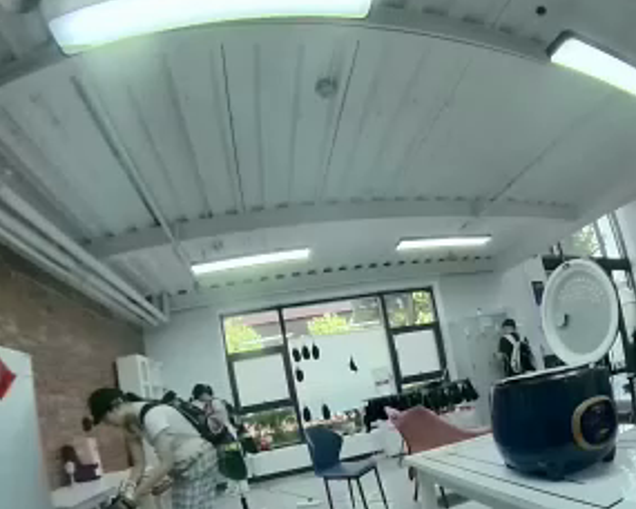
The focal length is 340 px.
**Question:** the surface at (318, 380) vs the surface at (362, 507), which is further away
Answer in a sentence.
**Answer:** The surface at (318, 380) lies farther out.

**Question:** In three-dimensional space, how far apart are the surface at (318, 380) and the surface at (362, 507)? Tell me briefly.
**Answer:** Looks like 2.44 metres.

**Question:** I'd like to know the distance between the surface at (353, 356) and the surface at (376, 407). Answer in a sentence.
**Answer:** I'd say 1.41 metres.

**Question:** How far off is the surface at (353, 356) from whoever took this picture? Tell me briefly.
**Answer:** Estimated at 4.93 metres.

